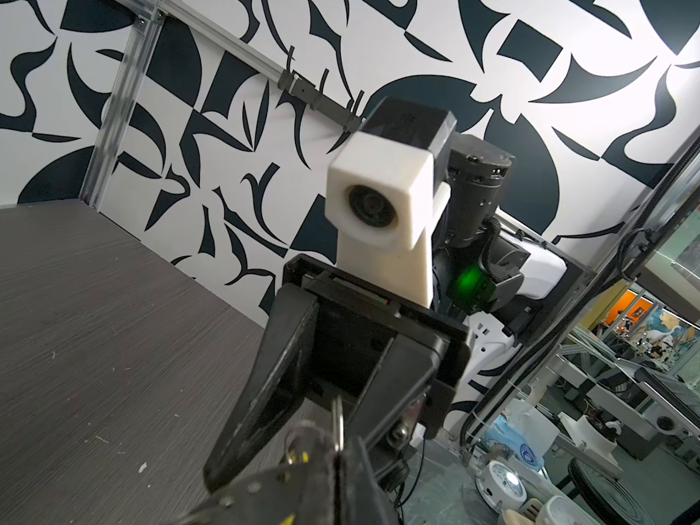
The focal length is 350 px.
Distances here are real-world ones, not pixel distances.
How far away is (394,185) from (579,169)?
0.715 meters

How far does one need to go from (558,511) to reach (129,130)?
112.8 centimetres

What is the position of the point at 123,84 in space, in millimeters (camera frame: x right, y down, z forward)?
(-495, -362, 742)

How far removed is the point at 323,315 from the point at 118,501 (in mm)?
372

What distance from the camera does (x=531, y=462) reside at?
81.3 cm

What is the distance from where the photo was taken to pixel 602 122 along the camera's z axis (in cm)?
65.3

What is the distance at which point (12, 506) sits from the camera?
316 millimetres

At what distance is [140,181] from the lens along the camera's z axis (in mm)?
810

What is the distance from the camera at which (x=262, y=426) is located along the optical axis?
0.147 meters

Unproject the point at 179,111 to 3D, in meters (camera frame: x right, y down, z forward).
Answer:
(-0.378, -0.314, 0.761)

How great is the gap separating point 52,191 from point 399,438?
89.9 centimetres

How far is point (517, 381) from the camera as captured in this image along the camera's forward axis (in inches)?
29.44

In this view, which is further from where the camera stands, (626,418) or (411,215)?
(626,418)

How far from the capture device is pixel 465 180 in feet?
0.654

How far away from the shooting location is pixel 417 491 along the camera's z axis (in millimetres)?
619

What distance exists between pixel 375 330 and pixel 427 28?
677mm

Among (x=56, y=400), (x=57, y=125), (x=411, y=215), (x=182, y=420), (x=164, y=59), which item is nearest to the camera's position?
(x=411, y=215)

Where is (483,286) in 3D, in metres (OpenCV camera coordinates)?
(0.096, 0.016, 0.260)

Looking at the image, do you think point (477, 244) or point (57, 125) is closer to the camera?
point (477, 244)

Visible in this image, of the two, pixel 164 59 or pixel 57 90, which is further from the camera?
pixel 164 59

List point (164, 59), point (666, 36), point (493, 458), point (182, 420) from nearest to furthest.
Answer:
1. point (182, 420)
2. point (666, 36)
3. point (164, 59)
4. point (493, 458)

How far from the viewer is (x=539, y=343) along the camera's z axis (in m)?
0.723

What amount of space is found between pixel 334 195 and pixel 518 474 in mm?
842
